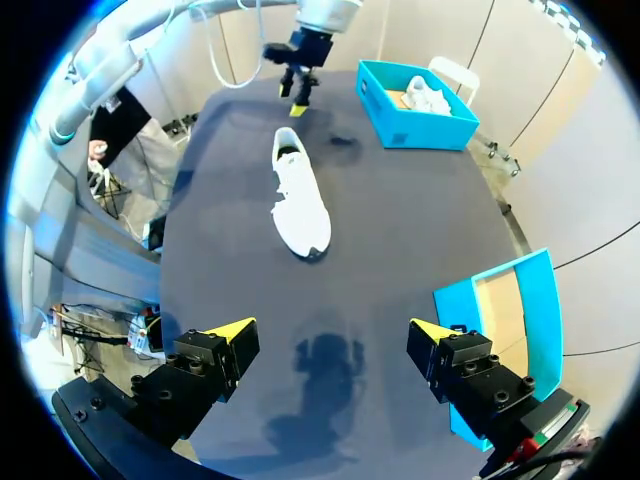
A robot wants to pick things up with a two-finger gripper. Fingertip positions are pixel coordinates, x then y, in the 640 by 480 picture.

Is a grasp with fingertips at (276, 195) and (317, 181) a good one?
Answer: Yes

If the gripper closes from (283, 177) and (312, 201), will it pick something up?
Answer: No

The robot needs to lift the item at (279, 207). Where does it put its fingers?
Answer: [[278, 198], [318, 182]]

